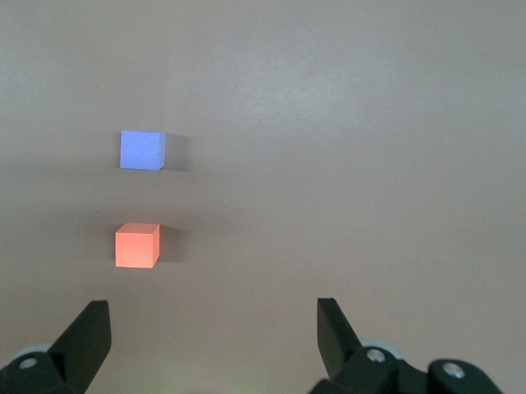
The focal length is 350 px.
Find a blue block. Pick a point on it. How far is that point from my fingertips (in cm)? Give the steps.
Where the fingertips would meet: at (213, 305), depth ≈ 16.4 cm
Blue block: at (142, 147), depth ≈ 55.9 cm
Ahead = object depth - fingertip depth = 55.9 - 16.4 = 39.5 cm
Right of the fingertips ≈ -13.9 cm
Down from the fingertips ≈ -10.6 cm
Total distance = √(ahead² + right² + down²) = √(39.5² + (-13.9)² + (-10.6)²) = 43.2 cm
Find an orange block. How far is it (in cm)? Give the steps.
Position in the image: (136, 238)
Edges: (136, 266), (138, 223)
Apparent span = √((138 - 136)² + (266 - 223)²) = 43 px
Actual span ≈ 7.5 cm
Distance = focal length × actual span / apparent span = 350 × 7.5 / 43 = 61.0 cm
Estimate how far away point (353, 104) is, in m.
0.61
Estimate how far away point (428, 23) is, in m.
0.59
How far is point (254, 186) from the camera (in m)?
0.63
